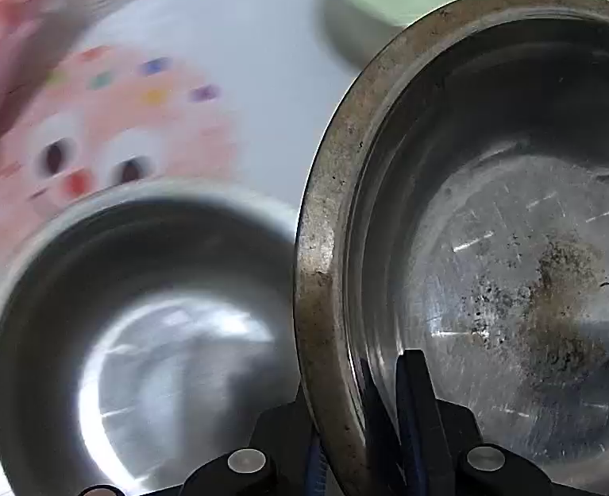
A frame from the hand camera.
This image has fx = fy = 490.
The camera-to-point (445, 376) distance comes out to 14.1 cm.
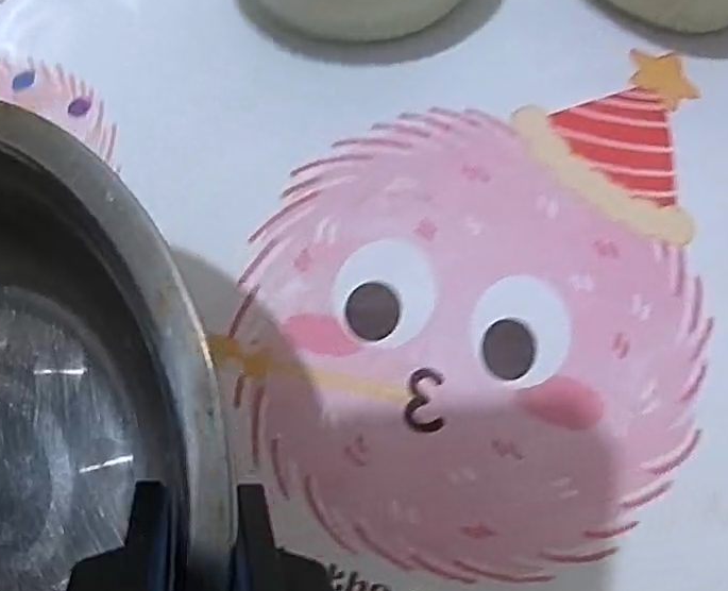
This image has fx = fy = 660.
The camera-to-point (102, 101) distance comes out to 24.3 cm.
